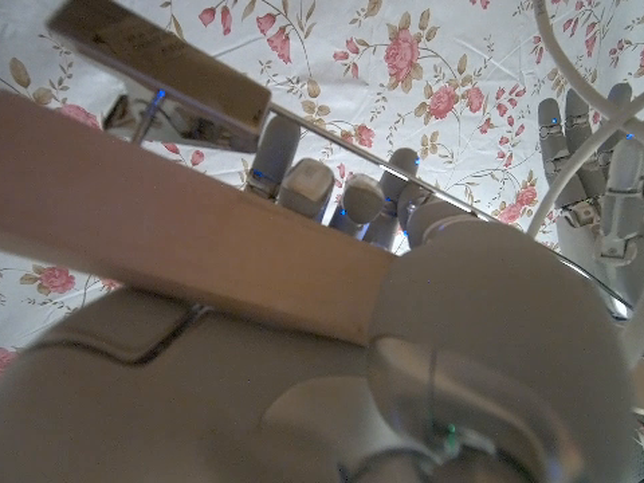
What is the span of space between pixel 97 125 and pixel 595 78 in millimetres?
878

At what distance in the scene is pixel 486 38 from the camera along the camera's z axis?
484mm

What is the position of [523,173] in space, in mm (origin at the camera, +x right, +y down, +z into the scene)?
(430, -133, 644)

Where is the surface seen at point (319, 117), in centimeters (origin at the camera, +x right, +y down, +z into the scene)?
(-0.3, -17.4, 46.0)

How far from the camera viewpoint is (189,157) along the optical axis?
434 millimetres

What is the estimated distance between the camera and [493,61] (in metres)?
0.505

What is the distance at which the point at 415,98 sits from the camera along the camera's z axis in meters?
0.491

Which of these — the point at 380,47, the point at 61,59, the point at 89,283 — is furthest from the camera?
the point at 89,283

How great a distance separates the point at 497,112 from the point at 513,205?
222mm

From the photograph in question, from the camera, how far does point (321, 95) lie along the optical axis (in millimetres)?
446

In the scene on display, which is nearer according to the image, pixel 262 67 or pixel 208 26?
pixel 208 26

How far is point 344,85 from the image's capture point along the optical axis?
448 millimetres

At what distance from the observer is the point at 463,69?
0.495 meters

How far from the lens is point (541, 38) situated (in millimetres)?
517

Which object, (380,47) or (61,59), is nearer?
(61,59)

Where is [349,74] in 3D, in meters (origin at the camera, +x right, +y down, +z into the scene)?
(0.040, -0.224, 0.443)

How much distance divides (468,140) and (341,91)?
0.268 m

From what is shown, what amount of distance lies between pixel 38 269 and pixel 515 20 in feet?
2.713

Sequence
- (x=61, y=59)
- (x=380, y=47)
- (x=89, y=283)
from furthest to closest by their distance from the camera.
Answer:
(x=89, y=283) → (x=380, y=47) → (x=61, y=59)

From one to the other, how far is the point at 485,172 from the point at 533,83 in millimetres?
157

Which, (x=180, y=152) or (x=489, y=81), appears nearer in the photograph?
(x=180, y=152)

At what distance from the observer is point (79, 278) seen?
476 millimetres

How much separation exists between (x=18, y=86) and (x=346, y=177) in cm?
43.3
